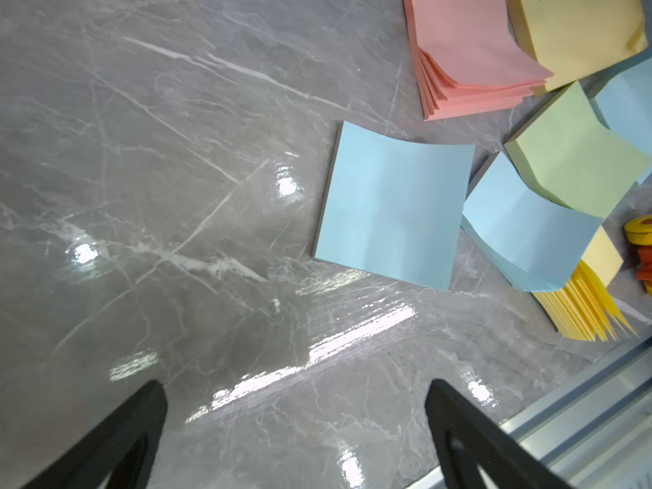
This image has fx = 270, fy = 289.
Question: Is it true that the pink page at column 462, row 34 is anywhere but the right half of the image?
Answer: No

Question: To push the pink page at column 462, row 34 toward the gripper, which side of it should your hand go on, left or right, as seen from the camera?
Answer: Right

Question: Which side of the photo, bottom or top, should a crop start from so that the blue page at column 397, row 186 disappears before the pink page at column 462, row 34?
Answer: Bottom

